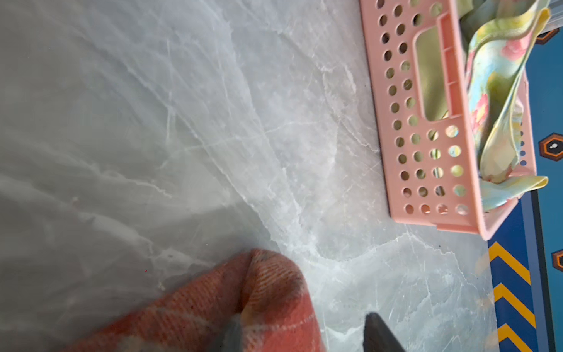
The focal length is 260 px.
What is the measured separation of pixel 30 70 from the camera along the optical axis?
0.355ft

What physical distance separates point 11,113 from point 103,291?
0.071m

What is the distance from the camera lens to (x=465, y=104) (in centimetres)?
17.7

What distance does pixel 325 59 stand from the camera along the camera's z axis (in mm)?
213

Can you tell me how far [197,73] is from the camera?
0.147 m

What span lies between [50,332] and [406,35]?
0.276m

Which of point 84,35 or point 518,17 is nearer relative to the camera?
point 84,35

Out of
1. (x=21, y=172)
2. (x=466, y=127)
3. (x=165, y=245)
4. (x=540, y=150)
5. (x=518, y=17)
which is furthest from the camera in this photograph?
(x=540, y=150)

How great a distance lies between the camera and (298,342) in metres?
0.113

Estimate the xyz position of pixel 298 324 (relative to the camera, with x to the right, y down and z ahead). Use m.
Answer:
(0.008, 0.062, 0.114)

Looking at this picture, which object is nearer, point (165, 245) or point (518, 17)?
point (165, 245)

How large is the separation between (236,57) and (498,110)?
320mm

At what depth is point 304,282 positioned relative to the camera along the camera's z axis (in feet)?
0.426

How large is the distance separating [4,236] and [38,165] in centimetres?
2.5

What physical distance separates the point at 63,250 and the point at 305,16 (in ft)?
0.656

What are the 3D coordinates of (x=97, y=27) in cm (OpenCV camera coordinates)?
(-7.9, -6.0, 12.2)

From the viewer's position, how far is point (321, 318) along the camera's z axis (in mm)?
187

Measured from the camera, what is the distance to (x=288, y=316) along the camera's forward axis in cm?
11.3

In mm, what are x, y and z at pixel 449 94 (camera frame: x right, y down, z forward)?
(127, -57, 185)

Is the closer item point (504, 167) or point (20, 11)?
point (20, 11)

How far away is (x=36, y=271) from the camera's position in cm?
10.4

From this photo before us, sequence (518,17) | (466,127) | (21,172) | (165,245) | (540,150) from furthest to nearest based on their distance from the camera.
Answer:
(540,150) > (518,17) > (466,127) > (165,245) > (21,172)

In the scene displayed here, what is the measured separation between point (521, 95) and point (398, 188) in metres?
0.330
